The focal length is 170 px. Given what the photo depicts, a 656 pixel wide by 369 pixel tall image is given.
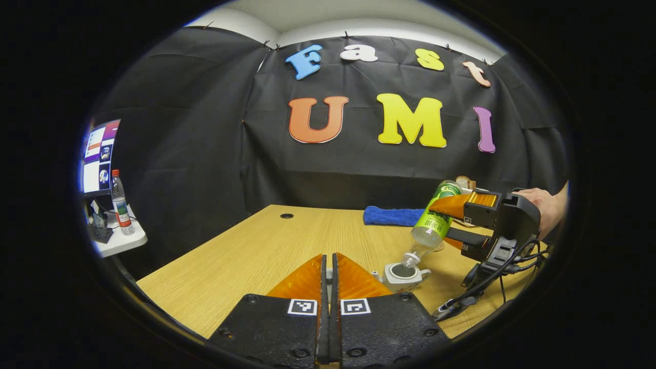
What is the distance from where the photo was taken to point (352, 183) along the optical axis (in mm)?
732

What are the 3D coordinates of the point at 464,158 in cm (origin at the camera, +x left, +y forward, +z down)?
(-66.2, 58.7, -16.5)

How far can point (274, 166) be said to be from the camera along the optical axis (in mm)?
786

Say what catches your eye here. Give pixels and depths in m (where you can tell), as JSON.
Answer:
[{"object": "blue cloth", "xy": [392, 215], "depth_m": 0.601}, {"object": "wooden table", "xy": [266, 251], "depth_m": 0.351}, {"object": "side table", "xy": [120, 241]}, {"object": "bottle", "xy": [433, 220]}, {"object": "white teapot", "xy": [402, 274], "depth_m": 0.201}]

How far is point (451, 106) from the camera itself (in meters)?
0.563

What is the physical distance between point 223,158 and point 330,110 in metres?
0.596

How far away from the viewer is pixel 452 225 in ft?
1.587

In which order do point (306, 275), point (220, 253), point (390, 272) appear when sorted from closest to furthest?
point (306, 275) < point (390, 272) < point (220, 253)

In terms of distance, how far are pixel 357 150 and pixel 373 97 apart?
331 millimetres

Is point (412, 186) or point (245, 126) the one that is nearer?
point (412, 186)

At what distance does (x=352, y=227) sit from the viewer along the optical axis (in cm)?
54.3

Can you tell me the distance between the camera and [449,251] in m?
0.320

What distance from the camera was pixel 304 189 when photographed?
0.784 meters

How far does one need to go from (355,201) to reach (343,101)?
1.849 feet

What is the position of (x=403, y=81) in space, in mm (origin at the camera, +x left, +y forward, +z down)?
(-389, 618, -635)

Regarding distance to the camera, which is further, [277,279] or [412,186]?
[412,186]

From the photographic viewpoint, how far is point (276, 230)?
1.599 feet

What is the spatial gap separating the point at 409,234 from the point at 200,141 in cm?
94.2
